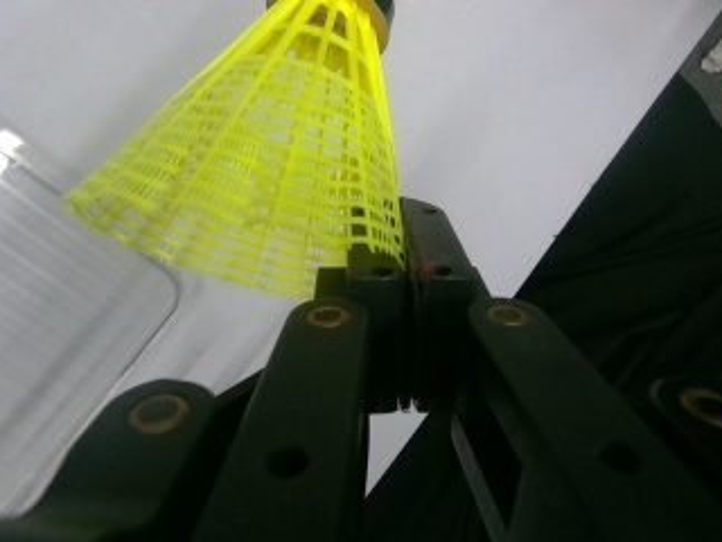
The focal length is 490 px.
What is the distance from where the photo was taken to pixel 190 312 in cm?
22.5

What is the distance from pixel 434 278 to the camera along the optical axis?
86 millimetres

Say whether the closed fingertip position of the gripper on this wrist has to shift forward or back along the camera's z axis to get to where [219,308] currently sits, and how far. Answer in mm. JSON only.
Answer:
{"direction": "forward", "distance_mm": 124}

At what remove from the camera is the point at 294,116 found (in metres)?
0.11

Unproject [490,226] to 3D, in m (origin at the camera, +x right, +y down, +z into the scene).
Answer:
(0.082, -0.028, 0.307)

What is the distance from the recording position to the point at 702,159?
1.325 ft

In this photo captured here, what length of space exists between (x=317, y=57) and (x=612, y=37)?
37.7cm

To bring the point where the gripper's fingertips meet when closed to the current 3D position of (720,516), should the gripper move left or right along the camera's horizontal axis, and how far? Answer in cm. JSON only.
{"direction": "right", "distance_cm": 2.8}

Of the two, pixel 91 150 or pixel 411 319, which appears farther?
pixel 91 150

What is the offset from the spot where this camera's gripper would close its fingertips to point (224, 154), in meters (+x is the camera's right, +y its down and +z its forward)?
(-0.037, -0.021, 0.001)

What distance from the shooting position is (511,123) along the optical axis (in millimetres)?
328

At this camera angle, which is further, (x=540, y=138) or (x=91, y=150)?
(x=540, y=138)

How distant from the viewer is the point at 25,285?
0.20m

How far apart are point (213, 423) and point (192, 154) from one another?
0.228ft

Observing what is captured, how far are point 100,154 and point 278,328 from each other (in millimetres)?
113

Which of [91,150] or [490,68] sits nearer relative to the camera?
[91,150]

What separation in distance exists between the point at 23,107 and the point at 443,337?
0.22 metres

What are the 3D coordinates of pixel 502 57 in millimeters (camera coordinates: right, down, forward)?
(97, -147, 335)

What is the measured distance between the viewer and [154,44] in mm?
237

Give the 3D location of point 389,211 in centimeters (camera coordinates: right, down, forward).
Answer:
(0.7, -1.4, 11.6)

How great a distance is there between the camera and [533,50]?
1.145ft

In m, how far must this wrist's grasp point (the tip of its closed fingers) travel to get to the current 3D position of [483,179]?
0.22

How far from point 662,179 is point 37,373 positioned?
1.422 feet

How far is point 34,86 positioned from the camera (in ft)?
0.70

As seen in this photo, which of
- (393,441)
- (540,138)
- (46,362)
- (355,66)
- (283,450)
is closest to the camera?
(283,450)

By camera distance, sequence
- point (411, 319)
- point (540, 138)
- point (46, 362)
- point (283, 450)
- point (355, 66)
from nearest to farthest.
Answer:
point (283, 450) < point (411, 319) < point (355, 66) < point (46, 362) < point (540, 138)

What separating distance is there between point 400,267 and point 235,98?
56mm
